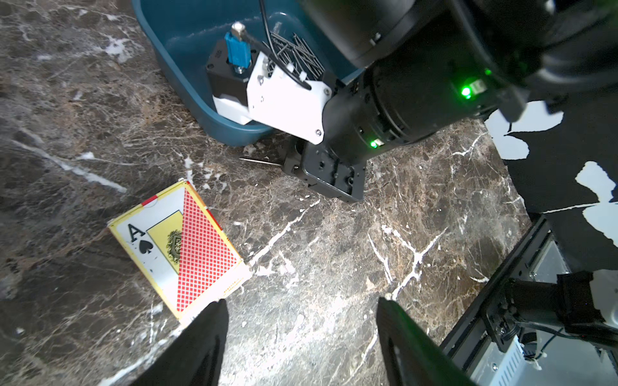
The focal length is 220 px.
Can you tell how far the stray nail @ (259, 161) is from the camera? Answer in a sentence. Its depth is about 259 millimeters.
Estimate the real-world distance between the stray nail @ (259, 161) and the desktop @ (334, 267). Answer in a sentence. It comes to 152 millimeters.
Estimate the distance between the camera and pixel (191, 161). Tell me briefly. Approximately 226 millimeters.
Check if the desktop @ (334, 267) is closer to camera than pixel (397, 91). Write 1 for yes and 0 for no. 0
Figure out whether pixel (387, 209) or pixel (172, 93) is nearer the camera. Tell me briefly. Pixel (172, 93), it seems.
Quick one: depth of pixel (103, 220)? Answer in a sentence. It's roughly 184 millimeters from the lens.
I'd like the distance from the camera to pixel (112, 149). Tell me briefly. Roughly 199 millimeters.
